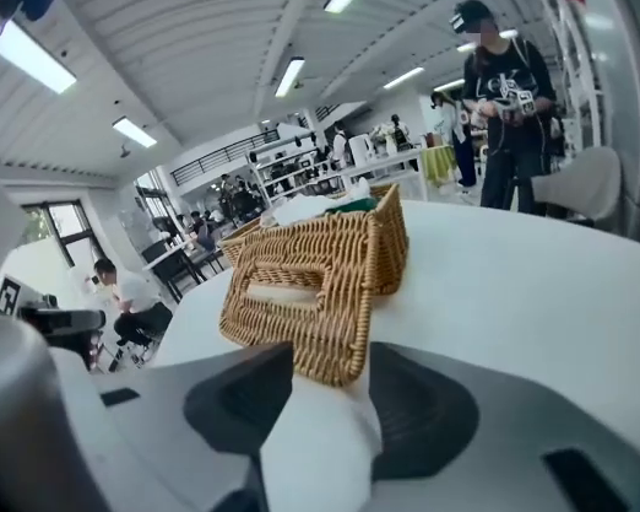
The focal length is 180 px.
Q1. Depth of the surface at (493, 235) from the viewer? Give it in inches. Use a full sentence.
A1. The surface at (493, 235) appears at a camera distance of 7.7 in.

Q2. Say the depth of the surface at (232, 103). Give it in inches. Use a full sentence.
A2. The camera sees the surface at (232, 103) at a depth of 118.3 in.

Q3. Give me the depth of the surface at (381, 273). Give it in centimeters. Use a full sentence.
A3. Seen from the camera, the surface at (381, 273) lies at a depth of 18.5 cm.

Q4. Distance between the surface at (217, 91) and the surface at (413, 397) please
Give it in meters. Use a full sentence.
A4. The direct distance between the surface at (217, 91) and the surface at (413, 397) works out to 4.173 m.

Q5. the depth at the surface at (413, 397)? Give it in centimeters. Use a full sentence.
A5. The camera sees the surface at (413, 397) at a depth of 7.6 cm.

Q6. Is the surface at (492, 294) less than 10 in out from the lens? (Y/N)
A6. Y

